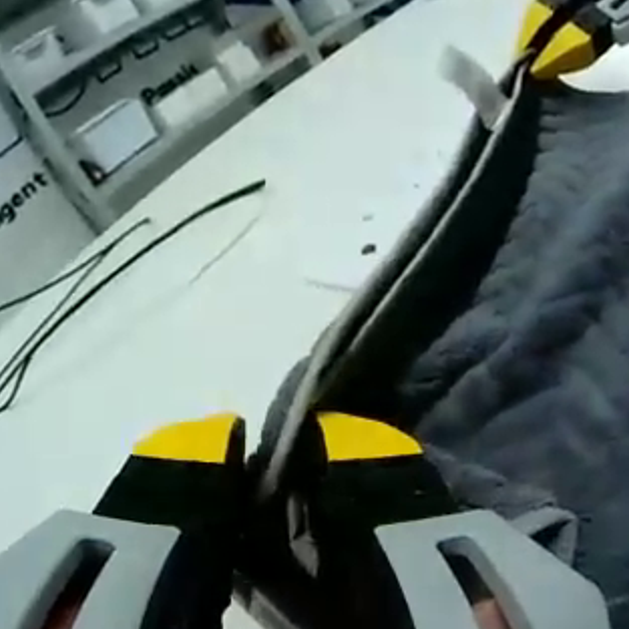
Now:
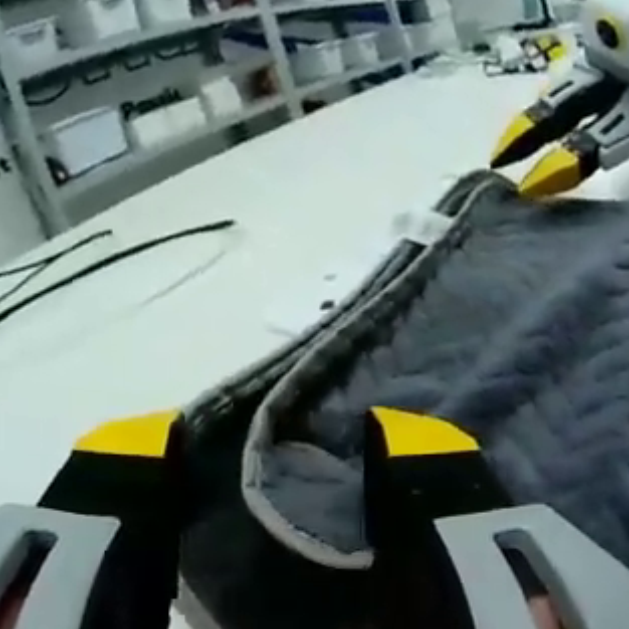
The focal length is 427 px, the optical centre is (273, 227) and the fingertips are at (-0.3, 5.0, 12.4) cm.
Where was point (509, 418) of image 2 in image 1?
[573, 347]
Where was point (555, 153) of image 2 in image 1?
[567, 32]
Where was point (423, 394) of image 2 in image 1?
[483, 335]
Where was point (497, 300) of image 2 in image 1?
[544, 213]
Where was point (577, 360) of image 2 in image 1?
out of view
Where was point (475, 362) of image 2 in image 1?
[530, 288]
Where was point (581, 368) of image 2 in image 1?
out of view
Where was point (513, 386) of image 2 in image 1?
[574, 308]
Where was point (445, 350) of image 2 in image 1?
[494, 281]
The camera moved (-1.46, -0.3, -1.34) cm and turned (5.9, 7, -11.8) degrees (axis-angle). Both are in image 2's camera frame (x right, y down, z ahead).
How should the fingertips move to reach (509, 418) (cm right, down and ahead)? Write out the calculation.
Match in image 1: (573, 347)
Lens distortion: too large to triangulate
Depth ≈ 13.2 cm
Right of the camera ≈ 9.0 cm
Down from the camera ≈ 7.3 cm
From the fingertips = (right, down, depth) − fingertips = (9.0, 7.3, 13.2) − (-0.3, 5.0, 12.4) = (9.3, 2.3, 0.8) cm
Would the fingertips close on that exact spot? no
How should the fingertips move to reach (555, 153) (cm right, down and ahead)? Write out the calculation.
Match in image 1: (567, 32)
Lens distortion: too large to triangulate
Depth ≈ 24.1 cm
Right of the camera ≈ 19.2 cm
Down from the camera ≈ -5.0 cm
From the fingertips = (right, down, depth) − fingertips = (19.2, -5.0, 24.1) − (-0.3, 5.0, 12.4) = (19.5, -10.0, 11.7) cm
Would the fingertips close on that exact spot? no
